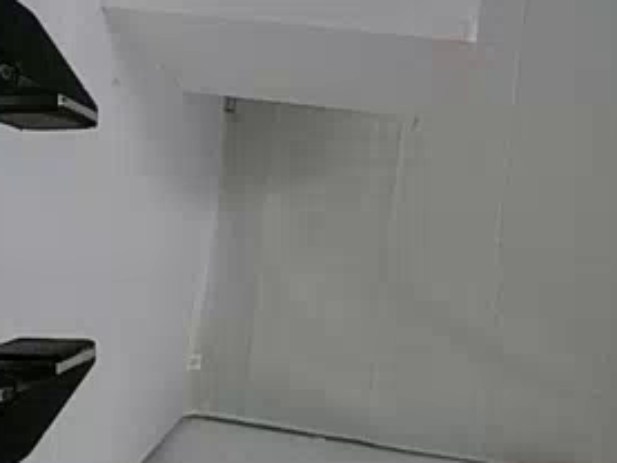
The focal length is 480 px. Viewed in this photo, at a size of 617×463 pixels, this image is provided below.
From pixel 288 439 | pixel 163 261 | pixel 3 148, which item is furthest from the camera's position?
pixel 288 439

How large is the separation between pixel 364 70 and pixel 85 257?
405 mm

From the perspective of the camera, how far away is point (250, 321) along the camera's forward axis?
104.8cm

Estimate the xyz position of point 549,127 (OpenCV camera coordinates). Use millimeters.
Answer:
(519, -224, 1043)

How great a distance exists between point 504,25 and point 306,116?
0.479 meters

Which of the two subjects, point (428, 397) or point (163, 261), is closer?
point (163, 261)

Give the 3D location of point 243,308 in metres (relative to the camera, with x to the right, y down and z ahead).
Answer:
(-0.141, 0.168, 1.049)

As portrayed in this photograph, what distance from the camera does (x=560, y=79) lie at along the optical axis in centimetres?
104.8

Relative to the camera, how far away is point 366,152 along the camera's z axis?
1.053 meters

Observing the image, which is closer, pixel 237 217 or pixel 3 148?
pixel 3 148

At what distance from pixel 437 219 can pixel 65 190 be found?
2.487 feet

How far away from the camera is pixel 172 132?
0.768 m

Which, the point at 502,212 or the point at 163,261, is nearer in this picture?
the point at 163,261

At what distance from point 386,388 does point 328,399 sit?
0.126 m

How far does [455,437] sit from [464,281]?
331 millimetres

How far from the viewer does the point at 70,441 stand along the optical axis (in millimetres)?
586

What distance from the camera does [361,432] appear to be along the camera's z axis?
3.371ft

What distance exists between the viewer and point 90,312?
0.593m

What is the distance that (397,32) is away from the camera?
1.612 ft

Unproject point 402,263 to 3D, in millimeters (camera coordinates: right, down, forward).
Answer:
(201, 70, 1040)

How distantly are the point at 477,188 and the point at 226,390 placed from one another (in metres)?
0.701

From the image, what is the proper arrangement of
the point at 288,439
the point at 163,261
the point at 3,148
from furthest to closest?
1. the point at 288,439
2. the point at 163,261
3. the point at 3,148

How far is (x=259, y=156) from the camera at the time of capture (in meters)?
1.062
